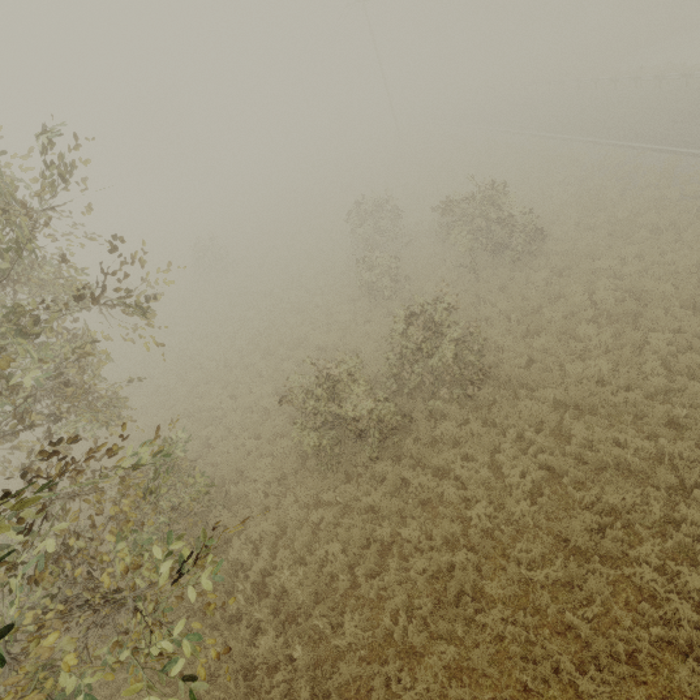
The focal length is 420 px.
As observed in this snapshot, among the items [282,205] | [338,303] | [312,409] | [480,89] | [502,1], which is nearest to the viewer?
[312,409]

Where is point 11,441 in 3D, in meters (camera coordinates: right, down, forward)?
(-6.19, 1.67, 7.51)

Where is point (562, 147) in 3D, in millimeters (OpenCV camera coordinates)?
(12743, -12101, 25600)

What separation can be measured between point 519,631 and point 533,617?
0.50 meters

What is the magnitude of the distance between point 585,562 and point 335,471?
589cm

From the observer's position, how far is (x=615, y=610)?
706 centimetres

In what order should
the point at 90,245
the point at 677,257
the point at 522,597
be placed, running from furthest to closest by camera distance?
the point at 90,245 > the point at 677,257 > the point at 522,597

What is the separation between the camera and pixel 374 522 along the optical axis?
9832 mm

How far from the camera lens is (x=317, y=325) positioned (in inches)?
729

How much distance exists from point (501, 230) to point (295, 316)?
9.61 metres

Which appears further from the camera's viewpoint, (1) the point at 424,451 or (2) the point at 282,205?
(2) the point at 282,205

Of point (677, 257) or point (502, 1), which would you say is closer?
point (677, 257)

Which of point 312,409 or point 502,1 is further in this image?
point 502,1

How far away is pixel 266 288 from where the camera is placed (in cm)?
2288

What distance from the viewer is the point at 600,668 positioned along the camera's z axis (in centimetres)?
655

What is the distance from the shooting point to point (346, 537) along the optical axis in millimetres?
9590

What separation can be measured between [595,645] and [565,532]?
2069 mm

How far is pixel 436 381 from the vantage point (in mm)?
12396

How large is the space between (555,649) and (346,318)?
43.1 feet
